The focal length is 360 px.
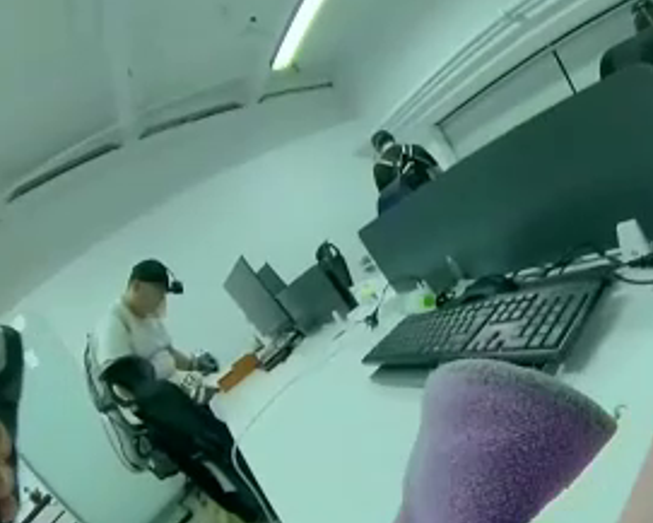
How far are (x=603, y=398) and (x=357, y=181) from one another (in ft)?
15.92

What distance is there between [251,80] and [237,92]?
244 millimetres

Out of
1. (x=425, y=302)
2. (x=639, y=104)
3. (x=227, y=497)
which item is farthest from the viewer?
(x=227, y=497)

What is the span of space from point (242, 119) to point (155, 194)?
4.528ft

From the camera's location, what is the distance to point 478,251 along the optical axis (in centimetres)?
69.8

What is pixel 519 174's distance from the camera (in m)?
0.54

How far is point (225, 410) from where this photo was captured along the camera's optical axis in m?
1.43

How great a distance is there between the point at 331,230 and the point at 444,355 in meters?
4.21

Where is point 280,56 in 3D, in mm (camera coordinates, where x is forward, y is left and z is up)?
(3453, 503, 1870)

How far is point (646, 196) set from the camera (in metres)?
0.37

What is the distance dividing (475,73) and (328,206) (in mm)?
2254

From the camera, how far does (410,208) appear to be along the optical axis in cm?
80.4

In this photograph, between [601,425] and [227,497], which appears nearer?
[601,425]

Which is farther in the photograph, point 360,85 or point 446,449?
point 360,85

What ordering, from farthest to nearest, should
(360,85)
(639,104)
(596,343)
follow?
(360,85) → (639,104) → (596,343)

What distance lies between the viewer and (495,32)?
2.88 metres

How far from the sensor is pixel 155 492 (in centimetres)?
326.4

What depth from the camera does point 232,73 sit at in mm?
4271

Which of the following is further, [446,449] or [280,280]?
[280,280]

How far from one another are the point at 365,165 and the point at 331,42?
1594mm

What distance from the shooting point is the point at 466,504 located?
0.08m

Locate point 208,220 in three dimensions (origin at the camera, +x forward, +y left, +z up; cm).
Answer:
(424.5, 127.8, 45.4)

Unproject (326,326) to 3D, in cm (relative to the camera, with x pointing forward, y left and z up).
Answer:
(167.4, 0.7, -28.8)
